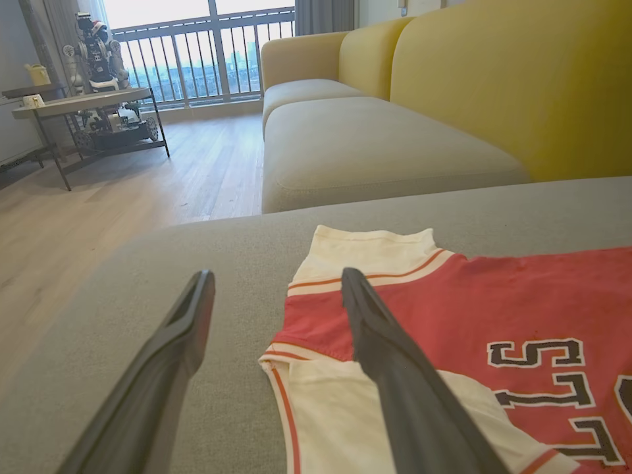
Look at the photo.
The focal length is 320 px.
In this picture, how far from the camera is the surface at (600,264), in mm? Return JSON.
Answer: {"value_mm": 310}
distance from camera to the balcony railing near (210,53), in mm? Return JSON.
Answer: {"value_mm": 3566}
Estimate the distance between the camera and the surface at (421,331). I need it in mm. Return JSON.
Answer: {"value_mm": 252}
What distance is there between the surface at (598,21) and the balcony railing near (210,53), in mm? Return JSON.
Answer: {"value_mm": 3797}
